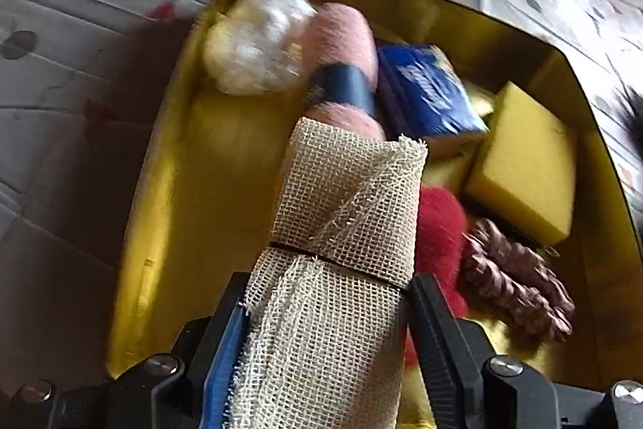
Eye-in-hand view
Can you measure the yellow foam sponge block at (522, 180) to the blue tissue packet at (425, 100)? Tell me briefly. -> The distance is about 7.6 cm.
